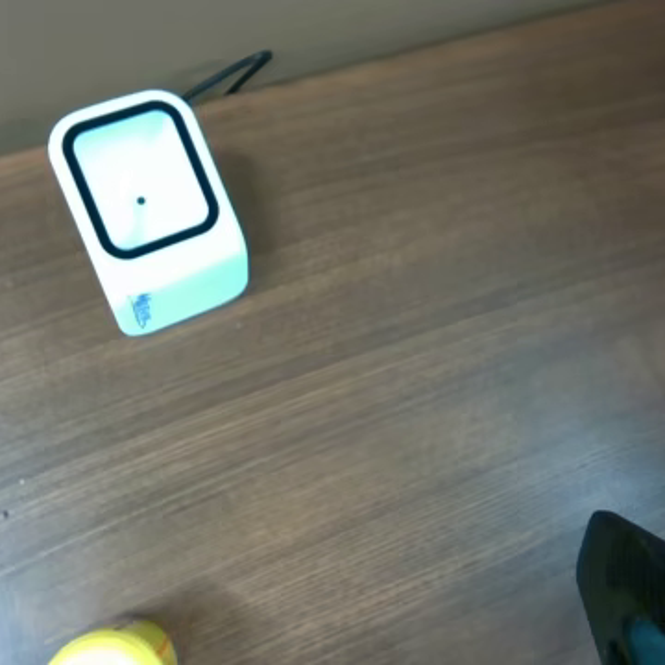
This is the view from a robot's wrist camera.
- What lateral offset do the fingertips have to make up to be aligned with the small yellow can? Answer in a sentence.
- For the fingers to line up with the small yellow can, the hand should shift 7 cm left.
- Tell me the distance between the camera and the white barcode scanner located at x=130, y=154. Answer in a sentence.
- From the viewpoint of this photo, the white barcode scanner is 35 cm away.
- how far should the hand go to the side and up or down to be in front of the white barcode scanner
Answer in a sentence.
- Aiming the tool tip at the white barcode scanner without moving forward requires 9 cm left and 1 cm up.
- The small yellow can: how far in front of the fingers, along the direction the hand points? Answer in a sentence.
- For the fingertips to be even with the small yellow can, the arm must advance 12 cm.
